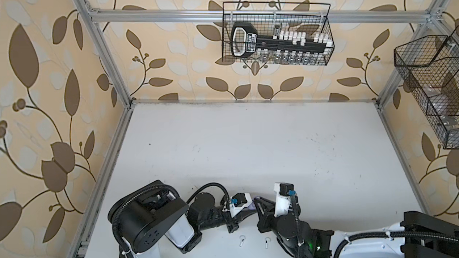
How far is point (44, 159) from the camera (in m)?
0.751
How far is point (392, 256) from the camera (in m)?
0.482
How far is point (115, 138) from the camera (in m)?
1.160
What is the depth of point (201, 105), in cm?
122.0
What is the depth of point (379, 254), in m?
0.504
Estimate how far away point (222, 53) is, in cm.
85.7
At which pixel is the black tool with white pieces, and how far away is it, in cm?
(246, 40), 84.7 cm
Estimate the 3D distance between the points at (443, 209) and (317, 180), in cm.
41.2
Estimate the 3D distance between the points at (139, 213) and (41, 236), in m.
0.471
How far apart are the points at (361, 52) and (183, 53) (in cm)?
71.2
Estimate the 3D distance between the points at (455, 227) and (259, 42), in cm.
67.3
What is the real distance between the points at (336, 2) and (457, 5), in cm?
38.6
